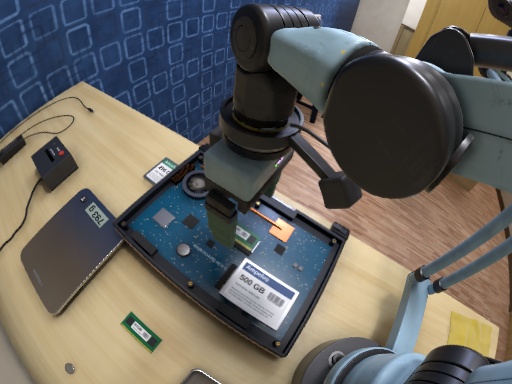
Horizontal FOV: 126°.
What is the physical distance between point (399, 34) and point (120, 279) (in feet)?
15.47

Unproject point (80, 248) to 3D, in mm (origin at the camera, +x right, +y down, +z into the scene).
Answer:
(-309, 100, 320)

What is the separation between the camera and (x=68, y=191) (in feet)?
1.31

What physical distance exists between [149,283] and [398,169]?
0.37 m

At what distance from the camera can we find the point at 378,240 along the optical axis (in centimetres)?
143.4

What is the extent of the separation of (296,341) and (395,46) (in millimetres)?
4624

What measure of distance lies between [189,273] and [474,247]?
385 mm

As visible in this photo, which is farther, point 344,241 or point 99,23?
point 99,23

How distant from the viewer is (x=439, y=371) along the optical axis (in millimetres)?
100

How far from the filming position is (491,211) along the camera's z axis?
5.965 ft

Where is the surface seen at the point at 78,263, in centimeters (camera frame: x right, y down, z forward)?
(-30.4, 12.2, 30.4)

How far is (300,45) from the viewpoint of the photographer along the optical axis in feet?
0.31

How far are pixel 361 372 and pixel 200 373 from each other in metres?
0.22

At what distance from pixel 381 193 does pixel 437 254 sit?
198.3cm

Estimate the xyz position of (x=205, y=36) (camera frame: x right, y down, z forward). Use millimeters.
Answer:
(-305, -941, 1165)

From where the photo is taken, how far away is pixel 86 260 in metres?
0.31

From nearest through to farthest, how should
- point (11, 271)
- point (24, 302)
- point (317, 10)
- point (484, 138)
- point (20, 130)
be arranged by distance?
point (484, 138)
point (24, 302)
point (11, 271)
point (20, 130)
point (317, 10)

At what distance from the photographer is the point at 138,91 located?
1.01 metres

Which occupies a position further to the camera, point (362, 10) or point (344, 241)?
point (362, 10)

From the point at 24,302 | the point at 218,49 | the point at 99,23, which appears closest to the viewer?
the point at 24,302

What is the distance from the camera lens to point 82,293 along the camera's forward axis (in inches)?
11.44

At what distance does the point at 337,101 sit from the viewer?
84 mm

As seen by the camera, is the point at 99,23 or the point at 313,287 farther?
the point at 99,23
